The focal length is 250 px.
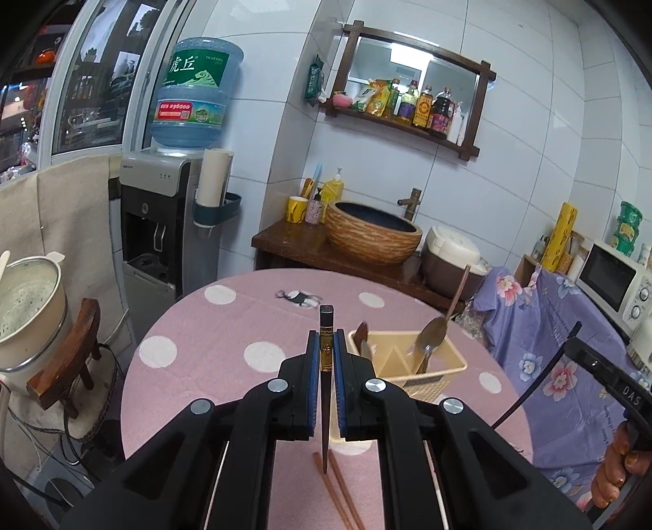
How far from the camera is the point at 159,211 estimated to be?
0.62 metres

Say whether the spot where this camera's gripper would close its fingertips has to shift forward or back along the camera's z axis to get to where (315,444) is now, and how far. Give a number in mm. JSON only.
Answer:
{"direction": "forward", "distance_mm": 145}

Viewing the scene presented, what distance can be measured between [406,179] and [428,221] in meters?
0.23

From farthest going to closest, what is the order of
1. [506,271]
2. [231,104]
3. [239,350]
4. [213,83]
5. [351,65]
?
[351,65]
[506,271]
[231,104]
[213,83]
[239,350]

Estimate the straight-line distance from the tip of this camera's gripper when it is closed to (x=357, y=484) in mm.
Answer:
253

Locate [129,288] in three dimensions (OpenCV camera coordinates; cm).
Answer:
(-78.6, 5.9, 77.0)

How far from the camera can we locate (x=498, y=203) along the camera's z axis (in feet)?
3.35

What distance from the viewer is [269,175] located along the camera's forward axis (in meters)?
0.81

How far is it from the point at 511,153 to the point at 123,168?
1661 millimetres

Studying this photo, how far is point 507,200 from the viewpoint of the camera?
1.00 metres

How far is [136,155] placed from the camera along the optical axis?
0.56m

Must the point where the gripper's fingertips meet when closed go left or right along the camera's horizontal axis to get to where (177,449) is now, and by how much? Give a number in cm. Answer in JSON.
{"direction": "left", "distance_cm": 3.9}

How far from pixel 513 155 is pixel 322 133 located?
3.233 ft

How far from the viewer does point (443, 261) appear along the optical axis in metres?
0.73

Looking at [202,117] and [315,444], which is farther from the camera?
[202,117]

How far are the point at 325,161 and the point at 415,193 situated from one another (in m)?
0.45

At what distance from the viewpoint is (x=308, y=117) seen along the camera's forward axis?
3.034 feet

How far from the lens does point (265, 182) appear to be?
0.82m

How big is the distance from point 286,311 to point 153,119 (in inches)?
29.43

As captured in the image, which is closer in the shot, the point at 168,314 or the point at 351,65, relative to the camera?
the point at 168,314

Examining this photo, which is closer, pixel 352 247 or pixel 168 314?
pixel 168 314

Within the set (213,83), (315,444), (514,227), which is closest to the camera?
(315,444)

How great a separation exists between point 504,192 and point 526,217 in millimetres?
204

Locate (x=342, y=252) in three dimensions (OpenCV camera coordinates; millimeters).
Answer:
(55, -77, 895)

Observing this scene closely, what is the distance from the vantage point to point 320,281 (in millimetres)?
673

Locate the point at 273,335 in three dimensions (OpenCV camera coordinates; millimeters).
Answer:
(-99, 114, 448)

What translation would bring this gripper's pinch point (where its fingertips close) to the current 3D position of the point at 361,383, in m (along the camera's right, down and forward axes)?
(0.012, 0.002, -0.052)
